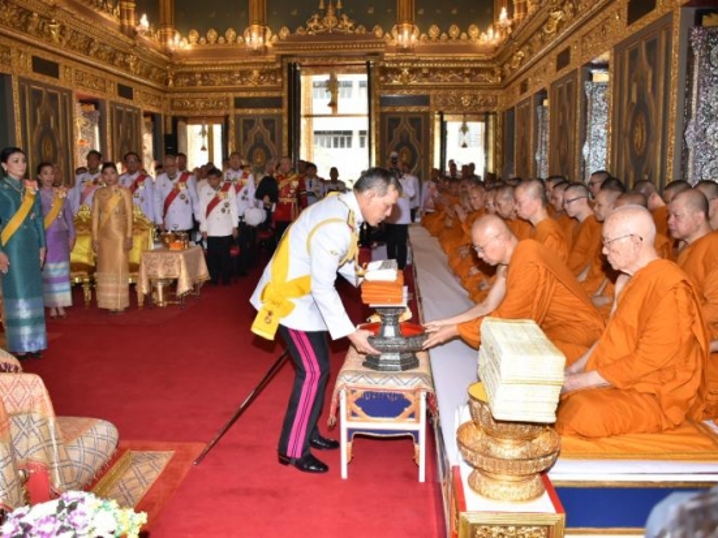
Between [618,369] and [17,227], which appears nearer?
[618,369]

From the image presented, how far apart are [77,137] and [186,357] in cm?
697

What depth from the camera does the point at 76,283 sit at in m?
8.06

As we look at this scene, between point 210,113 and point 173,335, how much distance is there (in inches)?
413

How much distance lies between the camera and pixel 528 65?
1217 centimetres

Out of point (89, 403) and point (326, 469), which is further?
point (89, 403)

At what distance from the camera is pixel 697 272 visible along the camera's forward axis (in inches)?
151

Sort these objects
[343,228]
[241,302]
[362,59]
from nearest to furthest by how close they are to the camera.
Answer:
1. [343,228]
2. [241,302]
3. [362,59]

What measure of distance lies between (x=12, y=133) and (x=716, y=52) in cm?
856

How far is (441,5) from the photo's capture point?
50.8 ft

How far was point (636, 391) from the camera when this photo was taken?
8.81ft

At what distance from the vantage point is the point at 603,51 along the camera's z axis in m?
7.96

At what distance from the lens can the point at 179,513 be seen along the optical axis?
3.09 m

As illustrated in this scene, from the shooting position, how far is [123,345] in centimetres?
601

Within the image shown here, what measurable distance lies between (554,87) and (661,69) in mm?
4130

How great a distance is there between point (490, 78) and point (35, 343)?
12.2 meters

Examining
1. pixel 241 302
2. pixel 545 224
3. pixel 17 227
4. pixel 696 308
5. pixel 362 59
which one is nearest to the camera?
pixel 696 308

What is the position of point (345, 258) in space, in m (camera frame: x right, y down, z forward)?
(-0.06, -0.05, 3.37)

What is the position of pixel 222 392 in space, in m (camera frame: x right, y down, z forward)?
(-0.95, 0.86, 4.78)

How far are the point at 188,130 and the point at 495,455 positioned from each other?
50.5ft

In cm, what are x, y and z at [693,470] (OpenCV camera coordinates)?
(119, 72, 245)

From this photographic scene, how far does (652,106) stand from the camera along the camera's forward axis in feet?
21.8

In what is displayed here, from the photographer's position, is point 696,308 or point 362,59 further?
point 362,59
